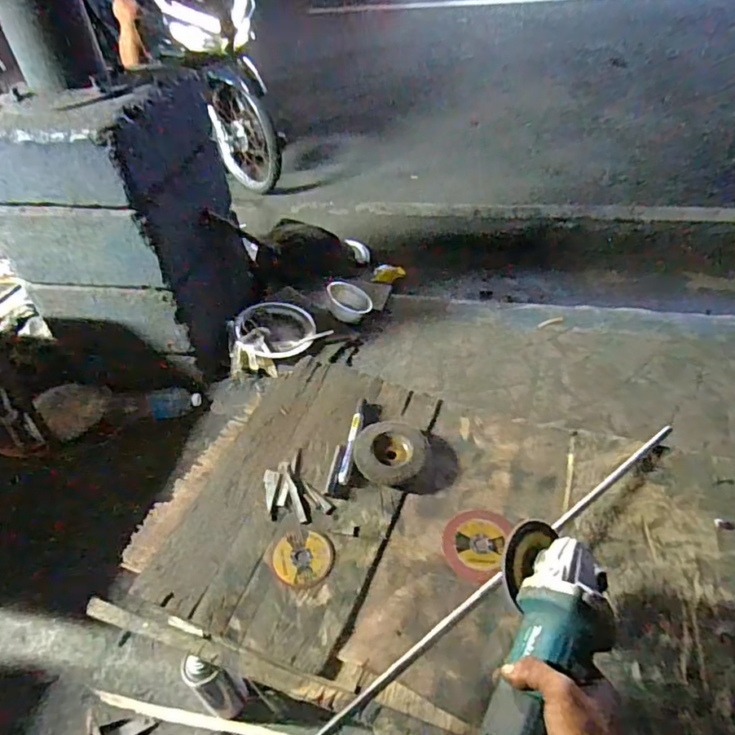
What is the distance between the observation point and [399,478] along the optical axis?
0.738 meters

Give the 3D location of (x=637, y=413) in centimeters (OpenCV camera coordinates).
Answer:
(61.7, 10.5, 125.5)

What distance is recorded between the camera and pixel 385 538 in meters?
0.687

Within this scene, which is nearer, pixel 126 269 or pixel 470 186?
pixel 126 269

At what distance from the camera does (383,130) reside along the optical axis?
222.2cm

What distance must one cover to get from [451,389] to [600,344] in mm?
416

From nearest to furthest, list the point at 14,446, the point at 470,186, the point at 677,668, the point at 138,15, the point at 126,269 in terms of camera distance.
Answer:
the point at 677,668, the point at 126,269, the point at 14,446, the point at 138,15, the point at 470,186

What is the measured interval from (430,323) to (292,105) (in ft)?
3.909

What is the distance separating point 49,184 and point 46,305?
0.356m

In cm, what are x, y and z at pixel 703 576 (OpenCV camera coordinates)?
(38.0, 23.6, 62.1)

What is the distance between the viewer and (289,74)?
6.829ft

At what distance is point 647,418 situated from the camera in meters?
1.242

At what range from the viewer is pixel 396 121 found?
2.222 metres

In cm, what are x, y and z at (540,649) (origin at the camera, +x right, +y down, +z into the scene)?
(14.9, 24.2, 47.1)

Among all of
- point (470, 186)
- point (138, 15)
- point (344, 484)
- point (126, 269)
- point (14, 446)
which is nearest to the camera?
point (344, 484)

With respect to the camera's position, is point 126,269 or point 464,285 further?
point 464,285

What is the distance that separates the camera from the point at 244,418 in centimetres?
79.8

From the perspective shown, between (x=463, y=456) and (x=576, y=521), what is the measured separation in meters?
0.168

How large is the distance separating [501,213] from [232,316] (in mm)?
1184

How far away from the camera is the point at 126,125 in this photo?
1.067 m

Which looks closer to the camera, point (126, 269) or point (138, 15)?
point (126, 269)

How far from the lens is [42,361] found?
1.517m

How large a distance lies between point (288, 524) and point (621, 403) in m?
0.916
